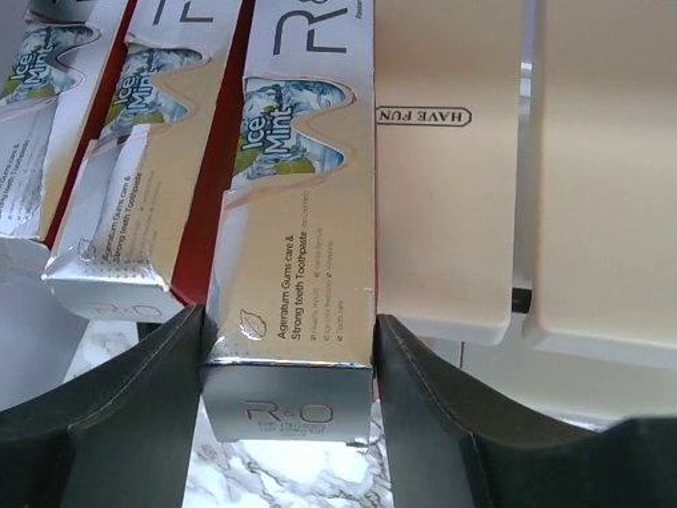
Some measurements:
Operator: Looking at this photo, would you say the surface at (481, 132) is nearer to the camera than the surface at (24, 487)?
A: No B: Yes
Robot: A
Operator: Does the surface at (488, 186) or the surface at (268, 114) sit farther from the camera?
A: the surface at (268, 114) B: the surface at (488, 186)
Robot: B
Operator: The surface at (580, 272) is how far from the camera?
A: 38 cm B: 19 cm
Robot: B
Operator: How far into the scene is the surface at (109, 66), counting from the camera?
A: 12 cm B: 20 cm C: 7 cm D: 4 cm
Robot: B
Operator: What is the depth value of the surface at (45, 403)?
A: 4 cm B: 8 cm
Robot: B
